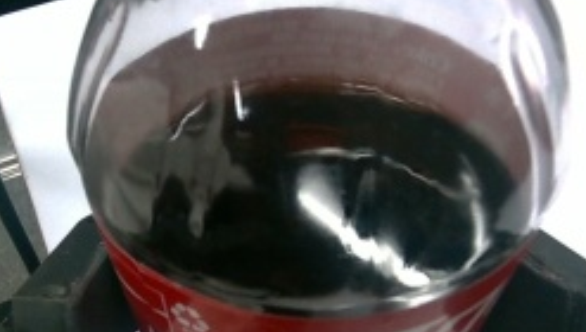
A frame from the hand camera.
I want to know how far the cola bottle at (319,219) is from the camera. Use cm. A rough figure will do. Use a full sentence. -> The range from the camera to the cola bottle at (319,219) is 7 centimeters.
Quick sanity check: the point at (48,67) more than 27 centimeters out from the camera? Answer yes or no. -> Yes
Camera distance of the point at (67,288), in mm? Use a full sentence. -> The camera sees the point at (67,288) at a depth of 70 millimeters.
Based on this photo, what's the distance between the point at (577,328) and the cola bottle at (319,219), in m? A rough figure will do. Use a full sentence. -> The real-world distance between the point at (577,328) and the cola bottle at (319,219) is approximately 0.04 meters.
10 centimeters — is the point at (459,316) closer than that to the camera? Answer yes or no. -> Yes
